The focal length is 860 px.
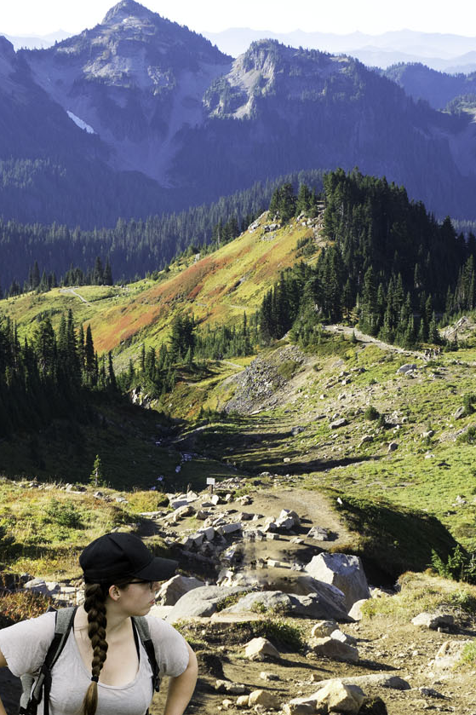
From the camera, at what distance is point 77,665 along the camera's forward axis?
6.29 m

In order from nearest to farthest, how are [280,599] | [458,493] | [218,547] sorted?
[280,599], [218,547], [458,493]

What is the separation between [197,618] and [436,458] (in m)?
51.9

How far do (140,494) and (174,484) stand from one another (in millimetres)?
31846

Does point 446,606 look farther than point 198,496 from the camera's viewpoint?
No

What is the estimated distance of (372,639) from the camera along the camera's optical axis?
23.1 m

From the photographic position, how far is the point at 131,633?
652cm

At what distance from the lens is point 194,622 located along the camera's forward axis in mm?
21415

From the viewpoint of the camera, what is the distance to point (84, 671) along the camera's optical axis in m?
6.28

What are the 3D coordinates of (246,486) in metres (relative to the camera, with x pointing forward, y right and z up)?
(48.02, 0.46, -7.17)

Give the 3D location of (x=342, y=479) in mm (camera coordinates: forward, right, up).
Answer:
(72802, 8796, -10283)

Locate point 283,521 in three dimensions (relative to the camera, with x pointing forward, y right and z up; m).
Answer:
(34.86, 1.81, -6.62)

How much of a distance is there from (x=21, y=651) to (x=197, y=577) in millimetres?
25629

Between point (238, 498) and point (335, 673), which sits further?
point (238, 498)

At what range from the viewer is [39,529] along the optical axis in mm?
35413

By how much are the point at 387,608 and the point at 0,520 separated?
738 inches

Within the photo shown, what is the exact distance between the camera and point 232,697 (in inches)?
644

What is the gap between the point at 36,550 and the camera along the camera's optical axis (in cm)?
3217

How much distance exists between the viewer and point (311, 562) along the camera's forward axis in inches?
1191

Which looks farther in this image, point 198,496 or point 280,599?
point 198,496

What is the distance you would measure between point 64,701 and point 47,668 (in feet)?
0.88

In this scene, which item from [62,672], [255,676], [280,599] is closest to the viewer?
[62,672]

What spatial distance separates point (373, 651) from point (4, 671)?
9.63 meters
